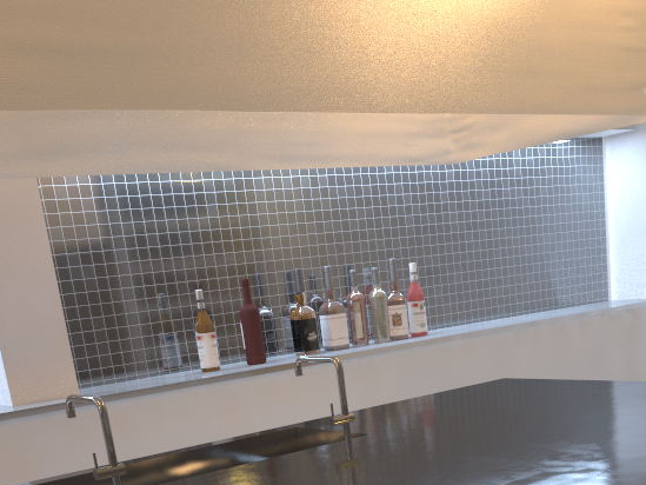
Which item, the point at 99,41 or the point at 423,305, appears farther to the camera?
the point at 423,305

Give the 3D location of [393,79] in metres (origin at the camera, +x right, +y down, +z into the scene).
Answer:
(0.08, -0.16, 1.12)

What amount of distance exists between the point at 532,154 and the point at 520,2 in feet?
5.61

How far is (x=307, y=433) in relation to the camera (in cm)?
150

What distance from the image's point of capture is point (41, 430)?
180 cm

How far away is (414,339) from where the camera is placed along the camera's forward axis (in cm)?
239

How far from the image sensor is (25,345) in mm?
1894

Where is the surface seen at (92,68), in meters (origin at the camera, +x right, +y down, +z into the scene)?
(-0.19, -0.13, 0.93)

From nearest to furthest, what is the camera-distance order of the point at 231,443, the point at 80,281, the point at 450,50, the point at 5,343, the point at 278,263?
the point at 450,50 → the point at 231,443 → the point at 5,343 → the point at 80,281 → the point at 278,263

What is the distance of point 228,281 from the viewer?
7.56 feet

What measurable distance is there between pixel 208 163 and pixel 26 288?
2.00ft

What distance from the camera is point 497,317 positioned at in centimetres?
279

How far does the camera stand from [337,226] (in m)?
2.50

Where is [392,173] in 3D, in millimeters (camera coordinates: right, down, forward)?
(177, -157, 2612)

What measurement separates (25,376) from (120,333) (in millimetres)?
292

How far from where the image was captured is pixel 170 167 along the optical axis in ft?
4.76

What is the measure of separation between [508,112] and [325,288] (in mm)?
1183

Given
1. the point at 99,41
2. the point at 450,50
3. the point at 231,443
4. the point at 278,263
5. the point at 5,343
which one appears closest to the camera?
the point at 99,41

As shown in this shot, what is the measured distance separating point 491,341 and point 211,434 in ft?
2.72

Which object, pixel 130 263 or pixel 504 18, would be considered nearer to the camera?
pixel 504 18

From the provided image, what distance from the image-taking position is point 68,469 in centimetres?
182

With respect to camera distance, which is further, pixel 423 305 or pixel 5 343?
pixel 423 305

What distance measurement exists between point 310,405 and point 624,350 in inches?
43.5
